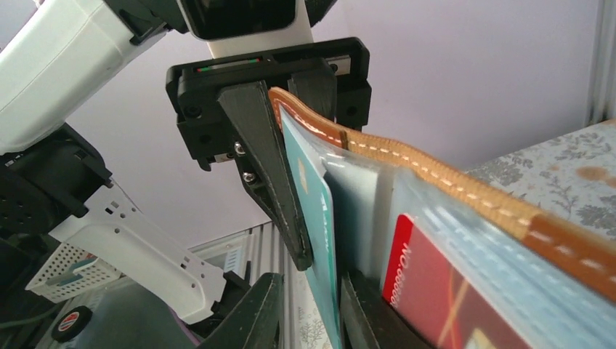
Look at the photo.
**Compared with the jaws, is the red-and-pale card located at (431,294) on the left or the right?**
Right

